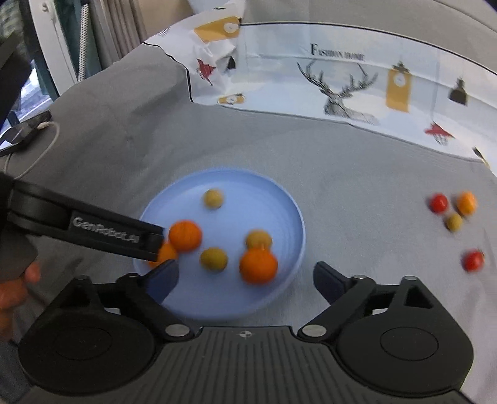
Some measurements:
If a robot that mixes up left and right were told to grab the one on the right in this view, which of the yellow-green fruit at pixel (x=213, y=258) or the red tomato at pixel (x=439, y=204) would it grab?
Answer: the yellow-green fruit
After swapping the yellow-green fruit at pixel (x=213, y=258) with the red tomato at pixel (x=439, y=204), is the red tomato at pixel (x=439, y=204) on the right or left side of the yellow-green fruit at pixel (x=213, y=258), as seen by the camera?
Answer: left
